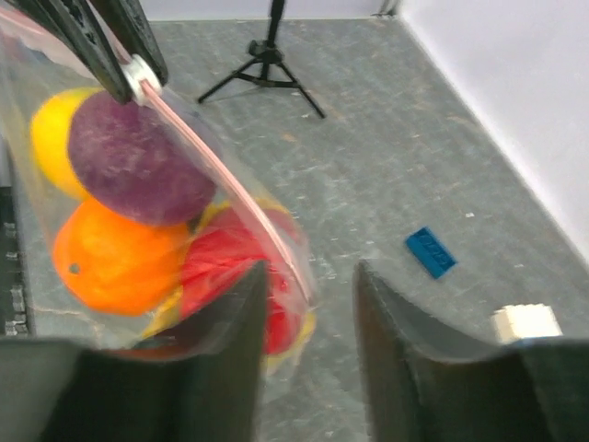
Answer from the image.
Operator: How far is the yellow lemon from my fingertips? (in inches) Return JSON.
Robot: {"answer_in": 6.9}
